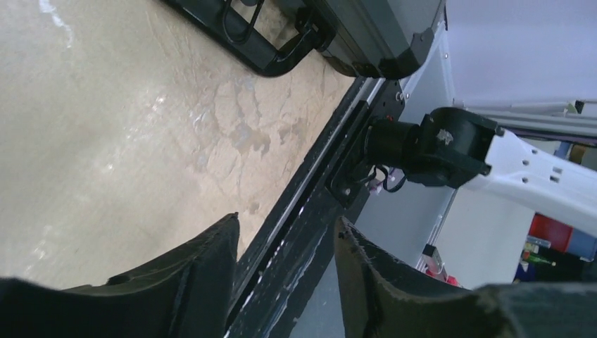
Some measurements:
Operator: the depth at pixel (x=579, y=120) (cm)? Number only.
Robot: 55.3
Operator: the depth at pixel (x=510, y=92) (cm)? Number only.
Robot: 59.4
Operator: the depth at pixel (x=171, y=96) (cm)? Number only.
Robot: 21.9
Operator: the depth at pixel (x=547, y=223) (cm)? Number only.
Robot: 225.2
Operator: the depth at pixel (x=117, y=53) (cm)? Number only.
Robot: 18.8
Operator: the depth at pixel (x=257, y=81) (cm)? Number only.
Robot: 27.3
